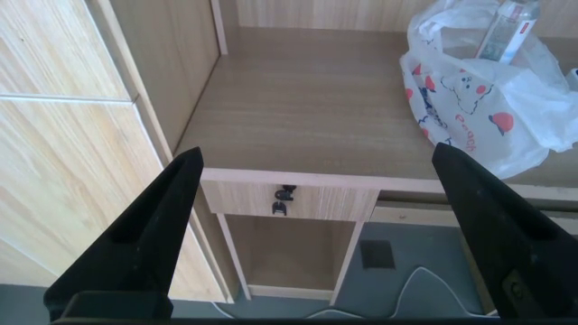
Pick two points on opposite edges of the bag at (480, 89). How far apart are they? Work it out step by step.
Real span ≈ 23.4 cm
Edges: (421, 128), (545, 47)
Apparent span = √((545 - 421)² + (128 - 47)²) = 148 px
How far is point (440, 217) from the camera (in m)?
0.517
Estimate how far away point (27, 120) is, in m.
0.377
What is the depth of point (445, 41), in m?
0.532
